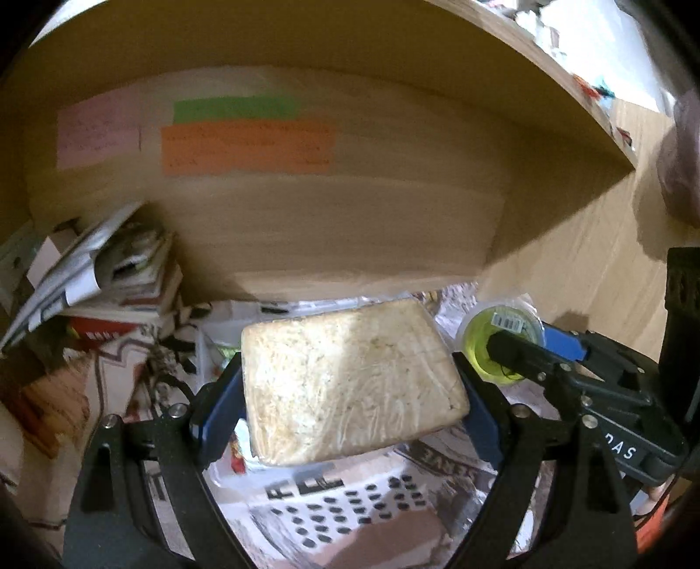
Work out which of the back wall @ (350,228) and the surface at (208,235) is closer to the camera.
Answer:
the surface at (208,235)
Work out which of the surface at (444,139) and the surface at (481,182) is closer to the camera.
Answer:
the surface at (444,139)
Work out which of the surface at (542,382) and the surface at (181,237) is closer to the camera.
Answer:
the surface at (542,382)
